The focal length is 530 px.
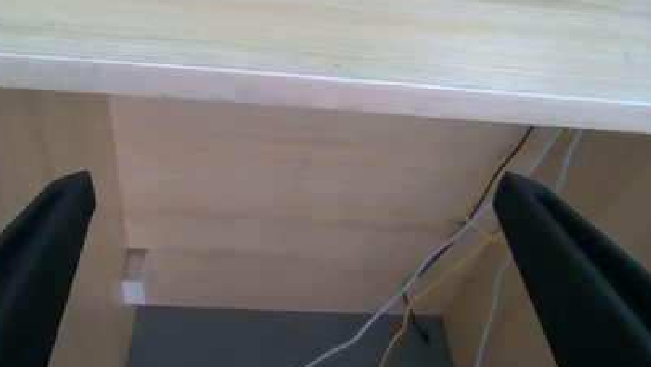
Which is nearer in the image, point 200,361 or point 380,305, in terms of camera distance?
point 200,361

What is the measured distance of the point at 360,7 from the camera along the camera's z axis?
0.336 m

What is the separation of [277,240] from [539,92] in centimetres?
77.8

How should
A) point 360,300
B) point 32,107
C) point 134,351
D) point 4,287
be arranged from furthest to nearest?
point 360,300 > point 134,351 > point 32,107 > point 4,287

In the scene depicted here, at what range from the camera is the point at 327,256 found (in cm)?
108.9

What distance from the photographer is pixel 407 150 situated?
91.7 cm

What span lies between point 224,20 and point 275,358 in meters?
0.940

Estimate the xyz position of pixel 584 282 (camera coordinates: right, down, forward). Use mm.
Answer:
(48, 19, 104)

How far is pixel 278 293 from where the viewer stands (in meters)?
1.162

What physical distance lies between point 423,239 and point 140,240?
561 mm

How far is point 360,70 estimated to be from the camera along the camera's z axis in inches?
11.48

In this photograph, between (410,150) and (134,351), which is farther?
(134,351)

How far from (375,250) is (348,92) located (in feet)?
2.705

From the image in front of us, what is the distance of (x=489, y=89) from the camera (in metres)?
0.300

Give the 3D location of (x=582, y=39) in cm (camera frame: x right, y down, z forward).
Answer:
(15.6, -8.8, 35.1)

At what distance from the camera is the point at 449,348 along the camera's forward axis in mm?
1215

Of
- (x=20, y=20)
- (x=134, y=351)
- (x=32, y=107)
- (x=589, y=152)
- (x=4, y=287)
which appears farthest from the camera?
(x=134, y=351)

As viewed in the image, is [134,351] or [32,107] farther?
[134,351]

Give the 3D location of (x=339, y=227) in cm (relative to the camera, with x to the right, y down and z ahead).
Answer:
(2.2, 8.8, 103.1)

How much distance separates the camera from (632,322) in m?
0.092

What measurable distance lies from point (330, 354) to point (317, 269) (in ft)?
0.633

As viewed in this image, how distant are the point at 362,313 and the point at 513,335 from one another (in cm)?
34.9

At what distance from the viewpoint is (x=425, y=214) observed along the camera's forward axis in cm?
103.2
